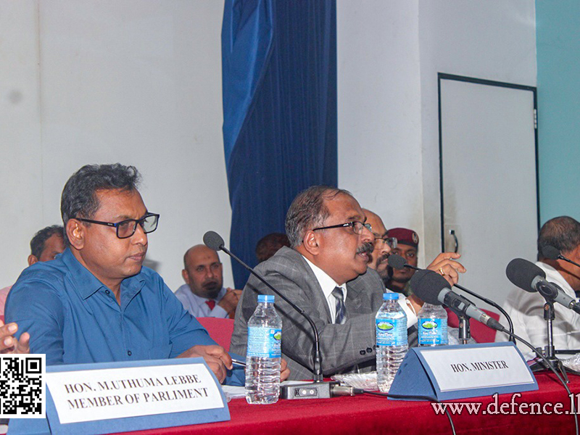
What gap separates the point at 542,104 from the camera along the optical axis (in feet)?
18.0

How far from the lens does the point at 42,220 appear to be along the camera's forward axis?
166 inches

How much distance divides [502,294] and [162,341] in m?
3.51

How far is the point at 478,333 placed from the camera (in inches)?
126

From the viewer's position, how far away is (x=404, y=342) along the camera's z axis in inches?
79.1

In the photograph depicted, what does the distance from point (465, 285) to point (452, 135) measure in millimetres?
1058

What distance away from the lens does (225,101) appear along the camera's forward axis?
171 inches

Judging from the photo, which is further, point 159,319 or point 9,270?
point 9,270

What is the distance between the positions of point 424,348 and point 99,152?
3245 mm

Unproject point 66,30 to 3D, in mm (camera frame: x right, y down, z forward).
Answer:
(-1362, -1136, 4317)

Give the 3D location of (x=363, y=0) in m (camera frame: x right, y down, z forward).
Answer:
(0.52, -1.53, 5.01)

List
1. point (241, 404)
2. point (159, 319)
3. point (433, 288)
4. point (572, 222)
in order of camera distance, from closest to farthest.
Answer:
point (241, 404) < point (433, 288) < point (159, 319) < point (572, 222)

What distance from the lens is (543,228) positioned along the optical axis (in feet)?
12.1

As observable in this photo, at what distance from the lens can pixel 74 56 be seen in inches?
171

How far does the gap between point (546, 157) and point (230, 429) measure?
4.74 meters

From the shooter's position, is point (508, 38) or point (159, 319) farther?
point (508, 38)

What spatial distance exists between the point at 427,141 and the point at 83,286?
3.24 metres

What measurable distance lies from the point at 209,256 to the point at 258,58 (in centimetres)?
132

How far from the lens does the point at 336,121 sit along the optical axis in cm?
489

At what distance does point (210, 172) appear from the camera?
4.80m

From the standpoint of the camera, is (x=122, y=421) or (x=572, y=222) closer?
(x=122, y=421)

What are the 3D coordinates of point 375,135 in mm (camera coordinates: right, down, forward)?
(597, -576, 4986)

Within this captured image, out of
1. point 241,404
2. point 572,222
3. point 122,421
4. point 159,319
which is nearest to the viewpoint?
point 122,421
